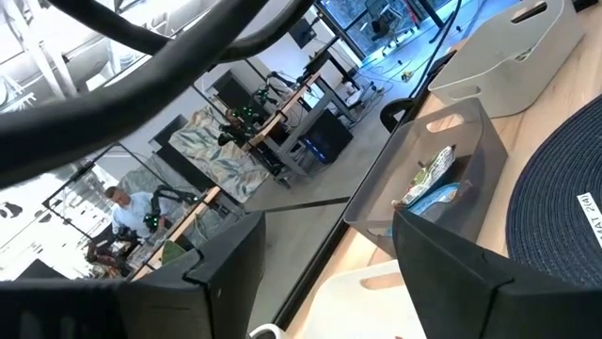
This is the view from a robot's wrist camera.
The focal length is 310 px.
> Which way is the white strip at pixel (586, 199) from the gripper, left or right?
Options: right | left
right
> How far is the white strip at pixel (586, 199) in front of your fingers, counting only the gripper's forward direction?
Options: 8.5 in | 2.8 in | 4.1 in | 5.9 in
5.9 in
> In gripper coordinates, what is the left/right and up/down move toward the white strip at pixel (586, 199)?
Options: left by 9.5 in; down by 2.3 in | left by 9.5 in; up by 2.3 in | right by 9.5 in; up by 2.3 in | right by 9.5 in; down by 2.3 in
right by 9.5 in; down by 2.3 in
